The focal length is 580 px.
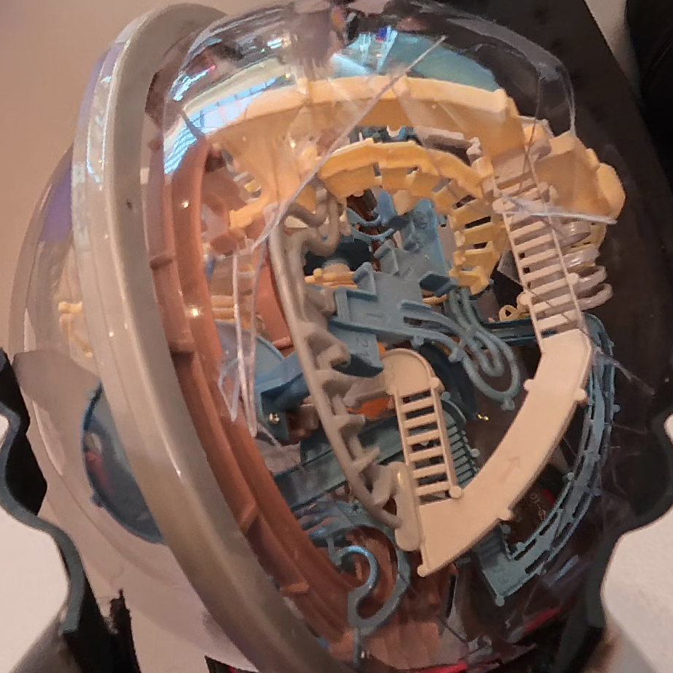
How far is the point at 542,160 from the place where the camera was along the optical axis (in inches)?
5.61

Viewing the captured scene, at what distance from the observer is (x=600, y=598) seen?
6.7cm

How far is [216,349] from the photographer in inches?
4.27

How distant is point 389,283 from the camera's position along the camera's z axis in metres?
0.131

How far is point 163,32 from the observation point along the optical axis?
137 mm

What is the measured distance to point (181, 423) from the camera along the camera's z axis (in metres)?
0.096

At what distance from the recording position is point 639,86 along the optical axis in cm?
32.6
